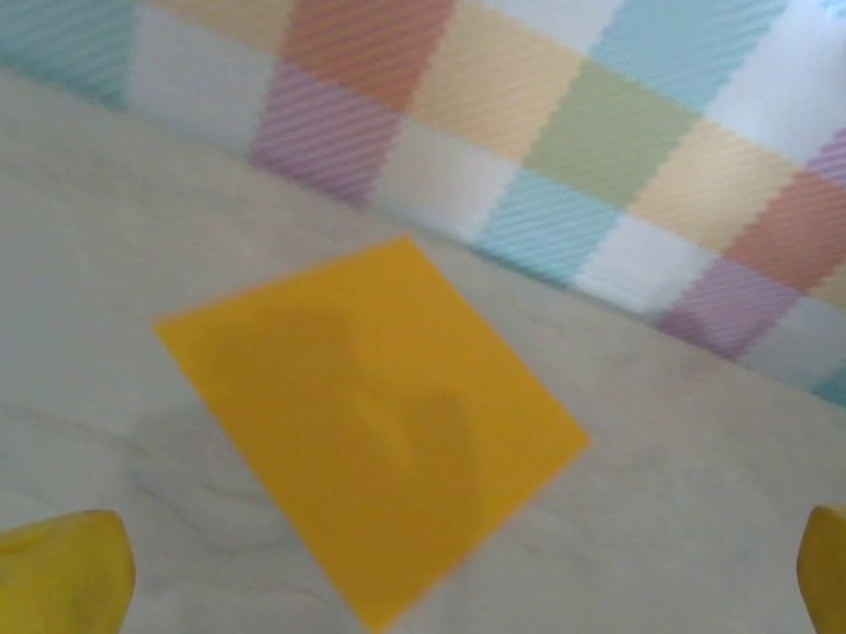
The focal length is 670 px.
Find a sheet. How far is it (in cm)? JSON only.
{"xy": [369, 427], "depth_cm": 36.7}
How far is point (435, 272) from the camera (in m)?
0.477
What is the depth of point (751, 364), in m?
0.590
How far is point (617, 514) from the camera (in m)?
0.403
